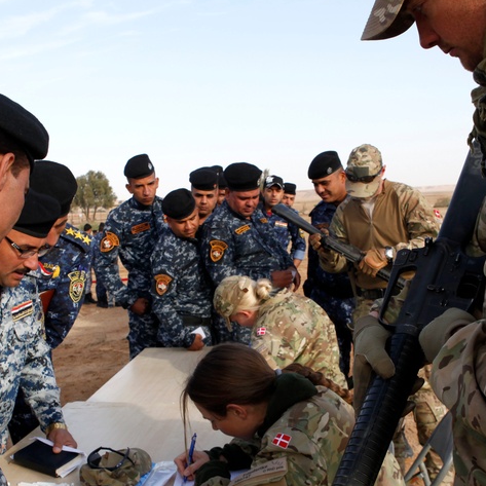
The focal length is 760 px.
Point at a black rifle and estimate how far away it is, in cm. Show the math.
Position in the image: (327, 238)
Endpoints: (272, 206), (391, 277)
Size in pixels = sqrt((391 - 272)^2 + (277 - 206)^2) = 139 px
Actual size: about 73.2 cm
Depth = focal length * actual size / size in pixels = 760 * 73.2 / 139 = 400.2 cm
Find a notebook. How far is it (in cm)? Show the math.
Position in the image: (47, 458)
Endpoints: (12, 454), (81, 463)
Size in pixels = sqrt((81 - 12)^2 + (463 - 454)^2) = 70 px
Actual size: about 23.2 cm
Depth = focal length * actual size / size in pixels = 760 * 23.2 / 70 = 251.9 cm
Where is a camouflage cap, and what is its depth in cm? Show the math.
Position in the image: (113, 473)
Endpoints: (82, 485), (149, 458)
Size in pixels = sqrt((149 - 82)^2 + (485 - 458)^2) = 72 px
Actual size: about 22.0 cm
Depth = focal length * actual size / size in pixels = 760 * 22.0 / 72 = 232.2 cm
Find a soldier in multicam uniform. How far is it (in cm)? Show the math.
Position in the image: (381, 239)
Endpoints: (363, 147), (403, 464)
Size in pixels = sqrt((403 - 363)^2 + (464 - 147)^2) = 320 px
Actual size: about 176.4 cm
Depth = focal length * actual size / size in pixels = 760 * 176.4 / 320 = 418.9 cm
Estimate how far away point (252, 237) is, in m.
4.90
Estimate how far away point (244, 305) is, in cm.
352.0
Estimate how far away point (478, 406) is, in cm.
131.2
